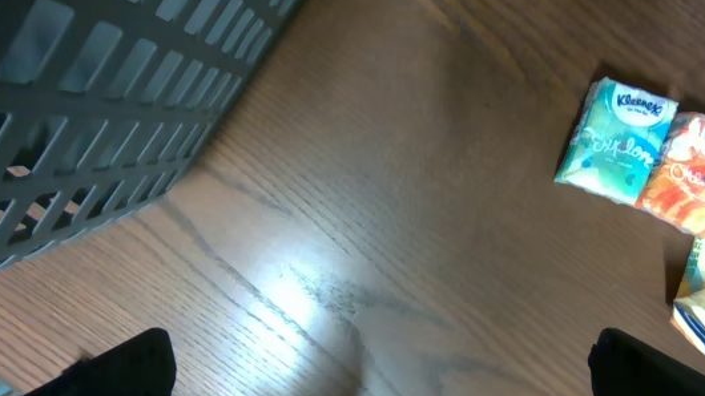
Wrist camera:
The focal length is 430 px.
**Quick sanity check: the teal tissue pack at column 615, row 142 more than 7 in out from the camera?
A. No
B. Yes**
B.

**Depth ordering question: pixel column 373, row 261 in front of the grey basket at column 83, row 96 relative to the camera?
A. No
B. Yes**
A.

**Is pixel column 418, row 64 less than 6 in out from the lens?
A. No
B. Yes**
A.

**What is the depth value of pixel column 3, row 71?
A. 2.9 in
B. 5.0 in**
B.

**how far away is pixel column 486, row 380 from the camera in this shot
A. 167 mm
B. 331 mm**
B.

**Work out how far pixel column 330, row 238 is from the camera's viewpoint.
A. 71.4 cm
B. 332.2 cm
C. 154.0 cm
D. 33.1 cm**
D.

